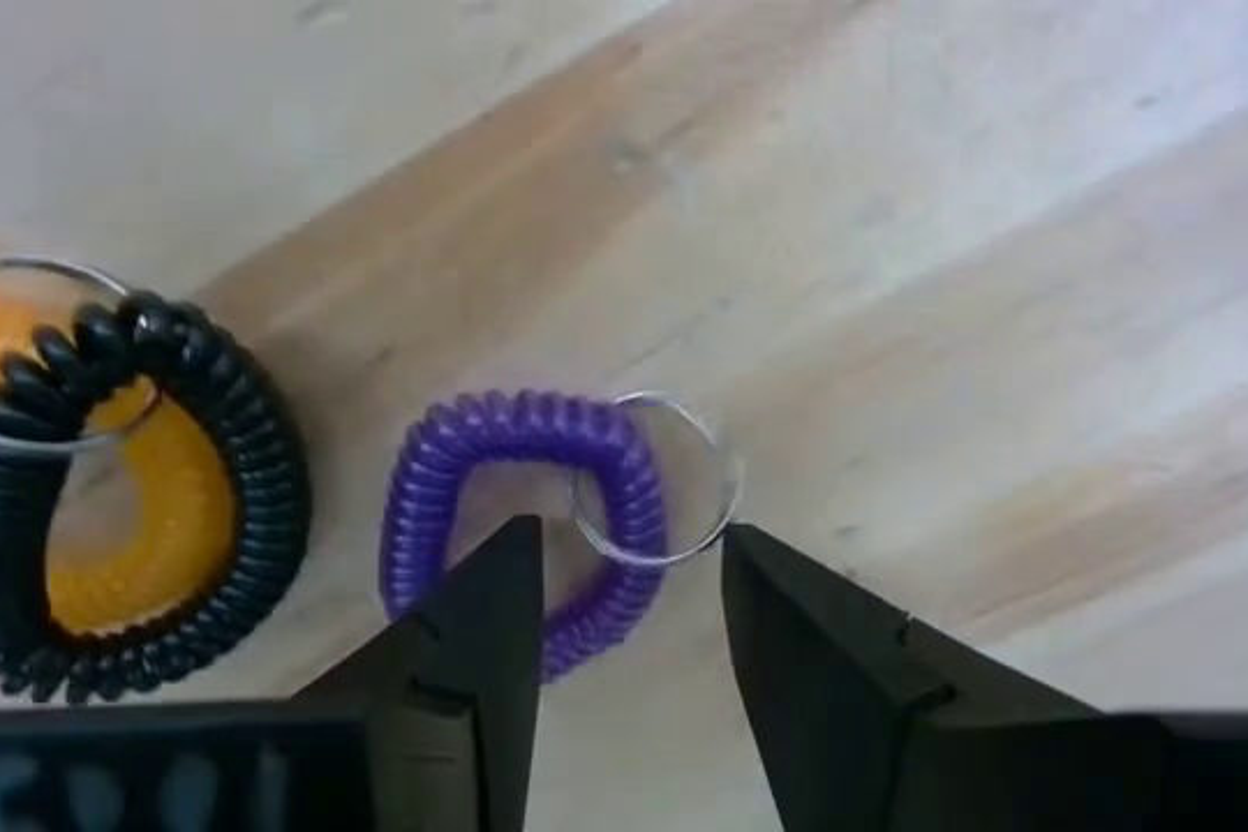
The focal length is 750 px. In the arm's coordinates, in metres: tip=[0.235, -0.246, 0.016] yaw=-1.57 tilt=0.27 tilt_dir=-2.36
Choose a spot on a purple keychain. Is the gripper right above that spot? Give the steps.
Purple keychain: pixel (629, 502)
Spot straight below the gripper: (644, 553)
Gap right in the picture ≈ -0.003 m
Gap up in the picture ≈ 0.011 m
Picture right, in the arm's axes = (cos(yaw), sin(yaw)) = (cos(-1.57), sin(-1.57)) = (0.001, -1.000)
Picture up, in the arm's axes = (-sin(yaw), cos(yaw)) = (1.000, 0.001)
Move = gap right × picture right + gap up × picture up = -0.003 × (0.001, -1.000) + 0.011 × (1.000, 0.001) = (0.011, 0.003) m
Goal = tip + move = (0.235, -0.246) + (0.011, 0.003) = (0.246, -0.243) m
Length of the move = √(0.011² + 0.003²) = 0.011 m
Lined up (within 0.02 m)? 0.011 < 0.02, so yes
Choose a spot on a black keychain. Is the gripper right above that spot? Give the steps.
Black keychain: pixel (121, 500)
Spot straight below the gripper: (644, 553)
Gap right in the picture ≈ -0.071 m
Gap up in the picture ≈ 0.013 m
Picture right, in the arm's axes = (cos(yaw), sin(yaw)) = (cos(-1.57), sin(-1.57)) = (0.001, -1.000)
Picture up, in the arm's axes = (-sin(yaw), cos(yaw)) = (1.000, 0.001)
Move = gap right × picture right + gap up × picture up = -0.071 × (0.001, -1.000) + 0.013 × (1.000, 0.001) = (0.013, 0.071) m
Goal = tip + move = (0.235, -0.246) + (0.013, 0.071) = (0.248, -0.175) m
Length of the move = √(0.013² + 0.071²) = 0.072 m
Lined up (within 0.02 m)? 0.072 ≥ 0.02, so no
